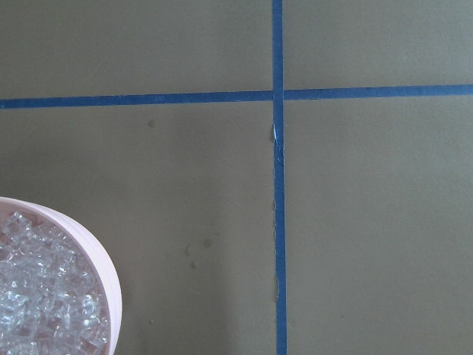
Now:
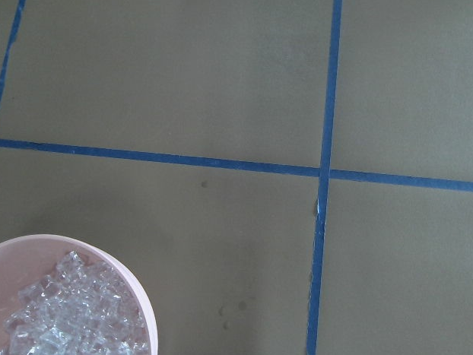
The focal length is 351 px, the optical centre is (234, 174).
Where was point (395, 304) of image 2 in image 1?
[361, 220]
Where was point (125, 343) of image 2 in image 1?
[89, 296]
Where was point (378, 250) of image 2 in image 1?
[340, 169]
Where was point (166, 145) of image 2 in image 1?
[104, 86]
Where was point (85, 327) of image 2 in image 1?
[42, 286]
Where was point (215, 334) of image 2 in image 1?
[184, 274]
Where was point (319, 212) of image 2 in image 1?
[276, 137]
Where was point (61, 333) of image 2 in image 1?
[17, 296]
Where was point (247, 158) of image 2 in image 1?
[194, 89]
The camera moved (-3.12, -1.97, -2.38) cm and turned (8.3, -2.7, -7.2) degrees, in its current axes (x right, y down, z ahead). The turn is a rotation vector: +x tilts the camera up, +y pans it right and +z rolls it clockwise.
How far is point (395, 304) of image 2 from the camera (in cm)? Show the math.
In image 1: (361, 220)
Lens distortion: small
Corrected for the turn = (361, 220) rotated by (-8.3, 2.7, 7.2) degrees = (374, 292)
Disparity in x = 374 - 395 = -21 px
Pixels from centre = 374 - 234 = 140 px
Depth = (focal length × move right - pixels from centre × move ahead) / disparity = (351 × (-3.12) - 140 × (-2.38)) / (-21) = (-1095.12 - (-333.2)) / (-21) = -761.92 / (-21) = 36.3 cm
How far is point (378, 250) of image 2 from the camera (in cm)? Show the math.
In image 1: (340, 169)
Lens distortion: small
Corrected for the turn = (340, 169) rotated by (-8.3, 2.7, 7.2) degrees = (356, 235)
Disparity in x = 356 - 378 = -22 px
Pixels from centre = 356 - 234 = 122 px
Depth = (focal length × move right - pixels from centre × move ahead) / disparity = (351 × (-3.12) - 122 × (-2.38)) / (-22) = (-1095.12 - (-290.36)) / (-22) = -804.76 / (-22) = 36.6 cm
